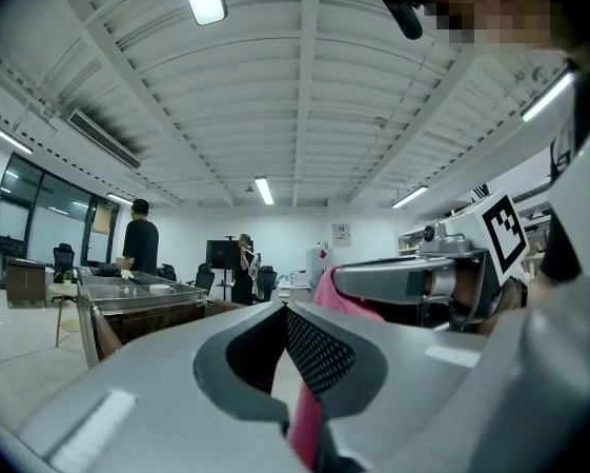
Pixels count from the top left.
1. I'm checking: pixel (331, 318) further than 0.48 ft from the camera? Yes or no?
no
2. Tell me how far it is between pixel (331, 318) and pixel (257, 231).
13 ft
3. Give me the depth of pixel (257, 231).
13 ft
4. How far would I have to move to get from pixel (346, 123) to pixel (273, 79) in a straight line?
4 ft
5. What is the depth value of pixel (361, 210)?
13 ft
